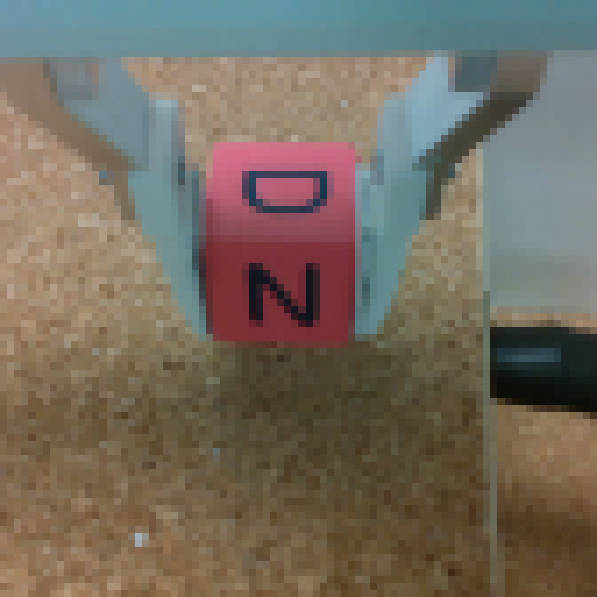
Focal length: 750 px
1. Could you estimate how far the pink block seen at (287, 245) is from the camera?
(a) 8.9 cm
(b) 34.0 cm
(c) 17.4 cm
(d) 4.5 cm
(c) 17.4 cm
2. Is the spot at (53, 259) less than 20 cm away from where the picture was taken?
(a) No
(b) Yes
(a) No
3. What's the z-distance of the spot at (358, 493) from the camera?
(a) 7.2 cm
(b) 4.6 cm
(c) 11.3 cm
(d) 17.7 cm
(d) 17.7 cm
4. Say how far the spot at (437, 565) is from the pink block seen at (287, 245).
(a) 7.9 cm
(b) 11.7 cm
(a) 7.9 cm
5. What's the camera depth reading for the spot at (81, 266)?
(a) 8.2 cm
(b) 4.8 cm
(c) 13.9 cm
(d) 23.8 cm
(d) 23.8 cm
